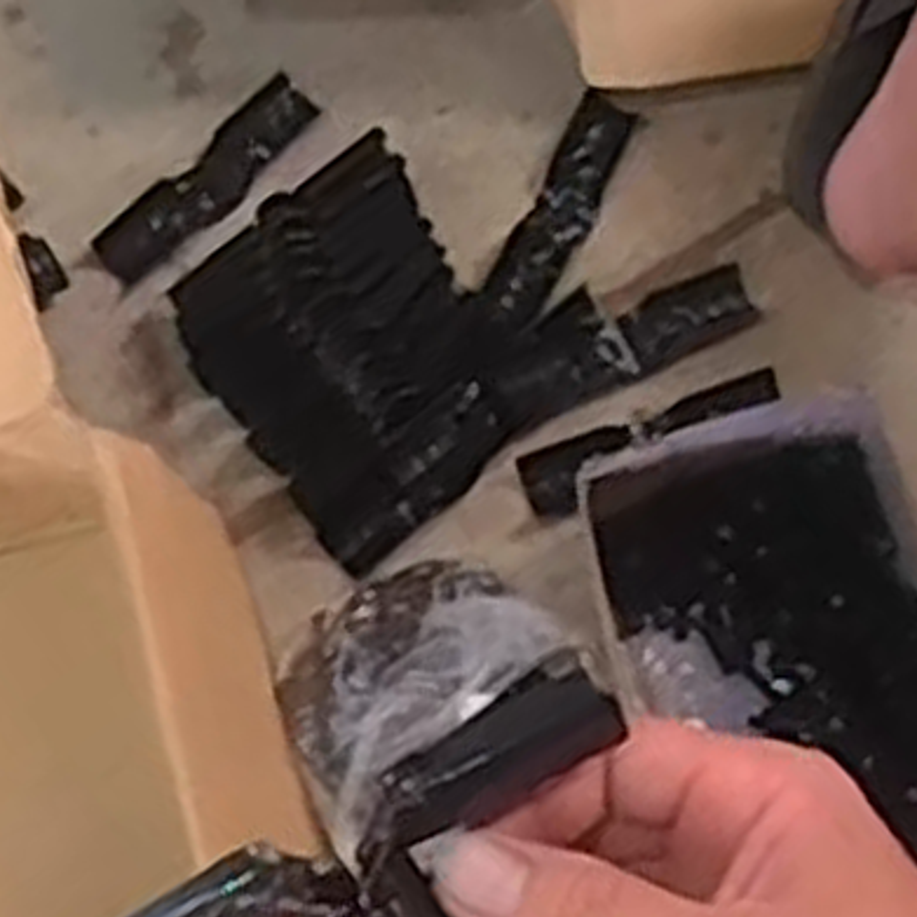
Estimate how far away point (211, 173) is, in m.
0.832
